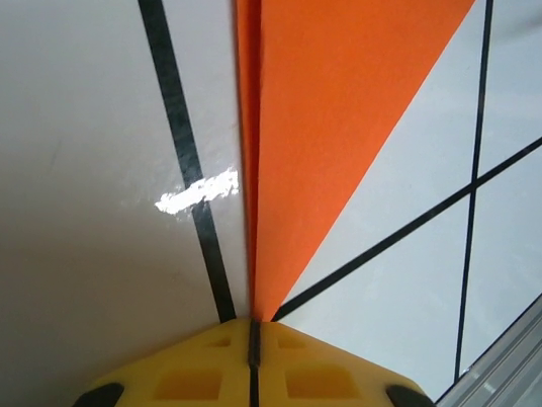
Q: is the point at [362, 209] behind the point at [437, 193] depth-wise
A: nope
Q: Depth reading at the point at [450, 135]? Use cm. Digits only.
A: 12.2
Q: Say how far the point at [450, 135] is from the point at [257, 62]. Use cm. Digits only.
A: 7.5
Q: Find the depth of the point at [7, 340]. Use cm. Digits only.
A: 6.1
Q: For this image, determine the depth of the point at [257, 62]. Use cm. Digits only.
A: 7.3
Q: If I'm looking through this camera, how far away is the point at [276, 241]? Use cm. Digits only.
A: 9.0
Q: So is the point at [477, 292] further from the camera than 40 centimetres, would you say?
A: nope
